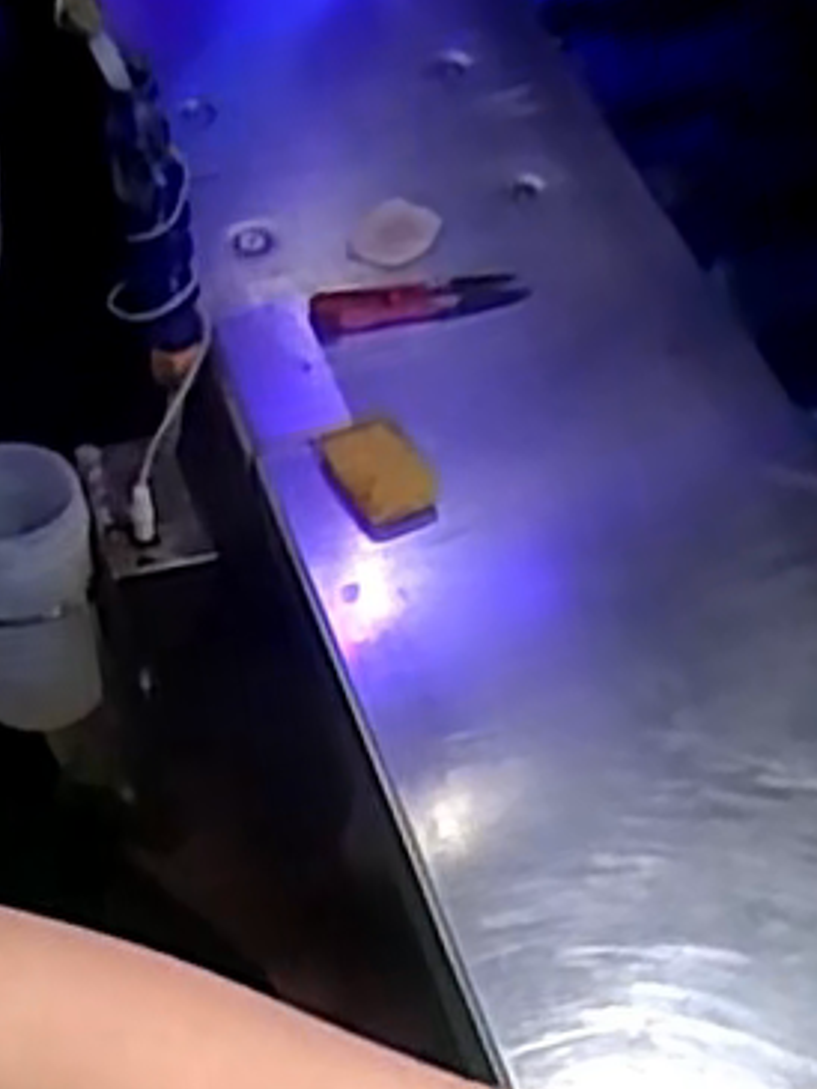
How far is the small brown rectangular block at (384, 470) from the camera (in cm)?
70.7
